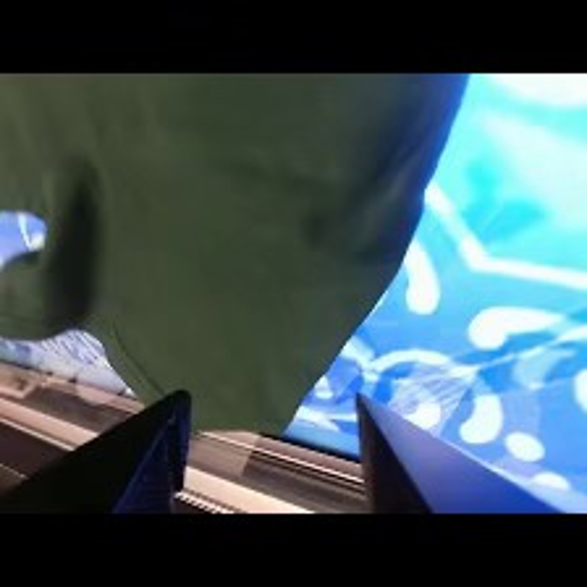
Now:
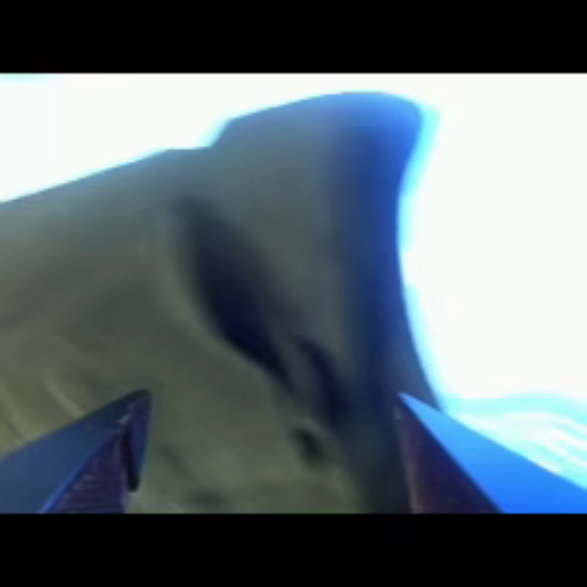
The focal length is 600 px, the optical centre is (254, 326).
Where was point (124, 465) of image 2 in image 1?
on the gripper
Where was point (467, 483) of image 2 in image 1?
on the gripper
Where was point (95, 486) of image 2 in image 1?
on the gripper
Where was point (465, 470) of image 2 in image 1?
on the gripper
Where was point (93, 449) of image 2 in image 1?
on the gripper
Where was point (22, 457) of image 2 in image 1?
on the gripper
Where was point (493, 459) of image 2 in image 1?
on the gripper
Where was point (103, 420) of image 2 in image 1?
on the gripper
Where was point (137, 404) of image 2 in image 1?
on the gripper
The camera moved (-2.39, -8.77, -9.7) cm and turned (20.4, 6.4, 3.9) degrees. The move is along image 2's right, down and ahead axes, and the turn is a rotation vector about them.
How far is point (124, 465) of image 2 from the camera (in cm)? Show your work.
Same point in image 1: it moves with the camera, so can't triangulate
Depth by eye ≈ 14.6 cm
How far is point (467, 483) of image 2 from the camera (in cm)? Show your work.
Same point in image 1: it moves with the camera, so can't triangulate
Depth by eye ≈ 12.0 cm
